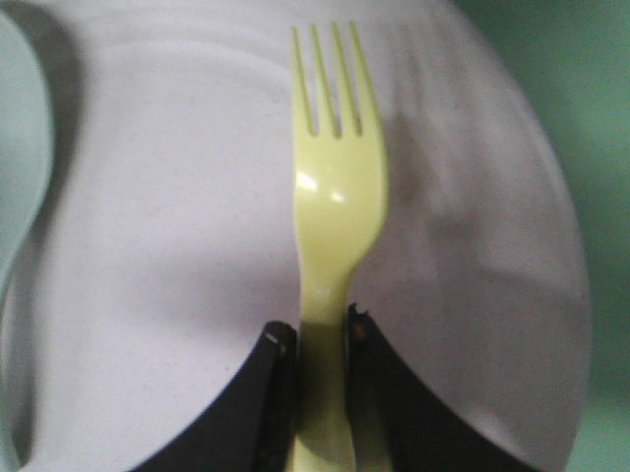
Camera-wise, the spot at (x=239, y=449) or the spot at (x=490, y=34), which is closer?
The spot at (x=239, y=449).
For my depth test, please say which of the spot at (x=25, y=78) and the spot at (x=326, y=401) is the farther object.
The spot at (x=25, y=78).
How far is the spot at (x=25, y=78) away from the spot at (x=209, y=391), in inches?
About 4 in.
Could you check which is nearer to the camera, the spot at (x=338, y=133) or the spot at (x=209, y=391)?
The spot at (x=338, y=133).
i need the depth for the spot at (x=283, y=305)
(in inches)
About 6 in.
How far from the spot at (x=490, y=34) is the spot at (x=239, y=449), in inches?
About 5 in.
